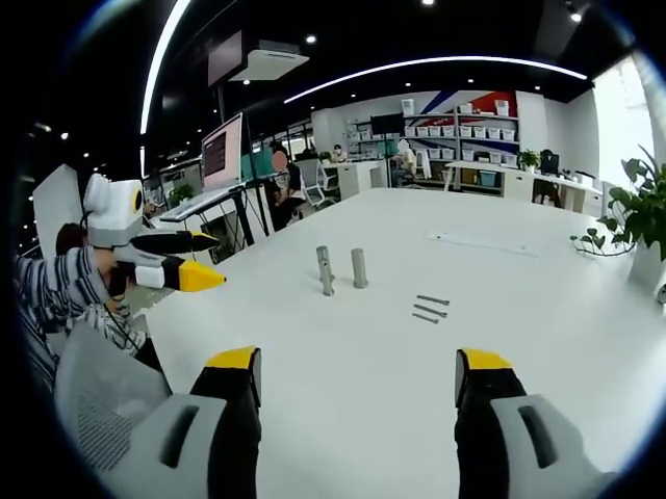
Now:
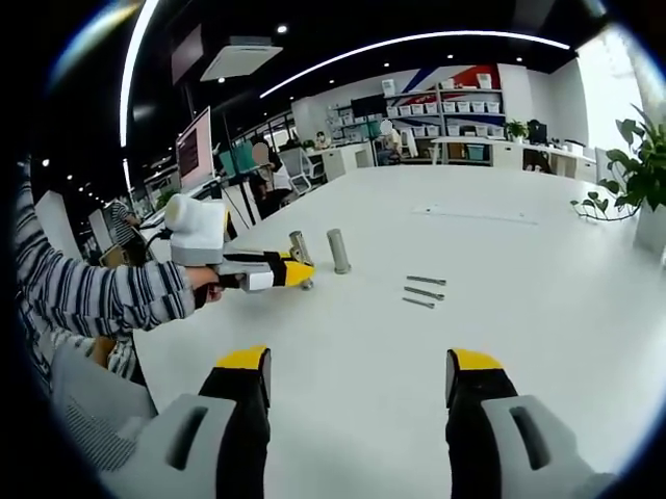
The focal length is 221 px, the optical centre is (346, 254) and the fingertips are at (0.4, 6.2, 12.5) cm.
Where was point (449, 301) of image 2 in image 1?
[451, 319]
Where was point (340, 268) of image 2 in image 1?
[359, 283]
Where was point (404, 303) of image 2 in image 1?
[413, 318]
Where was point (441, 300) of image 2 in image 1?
[445, 318]
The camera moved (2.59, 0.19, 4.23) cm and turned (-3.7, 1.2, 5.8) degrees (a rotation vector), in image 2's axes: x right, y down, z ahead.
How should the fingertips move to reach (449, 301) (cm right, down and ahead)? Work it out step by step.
Same point in image 1: (451, 319)
Lens distortion: too large to triangulate
Estimated depth ≈ 23.4 cm
Right of the camera ≈ 12.0 cm
Down from the camera ≈ 5.6 cm
From the fingertips = (right, down, depth) − fingertips = (12.0, 5.6, 23.4) − (0.4, 6.2, 12.5) = (11.6, -0.6, 10.9) cm
Between the fingers? no
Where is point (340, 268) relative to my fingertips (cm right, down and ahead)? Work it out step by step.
Same point in image 1: (359, 283)
Lens distortion: small
Without the rotation = (359, 283) rotated by (3.7, -1.2, -5.8) degrees = (356, 267)
Parallax in x = 356 − 340 = 16 px
Pixels from centre = 356 − 346 = 10 px
Depth = (focal length × move right − pixels from centre × move ahead) ÷ parallax = (221 × 2.59 − 10 × 4.23) ÷ 16 = (572.39 − 42.3) ÷ 16 = 530.09 ÷ 16 = 33.1 cm
Right of the camera = (x − centre x) × depth ÷ focal length = (340 − 346) × 33.1 ÷ 221 = -0.9 cm
Down from the camera = (y − centre y) × depth ÷ focal length = (268 − 254) × 33.1 ÷ 221 = 2.1 cm
From the fingertips = (right, down, depth) − fingertips = (-0.9, 2.1, 33.1) − (0.4, 6.2, 12.5) = (-1.3, -4.1, 20.6) cm
Between the fingers? no
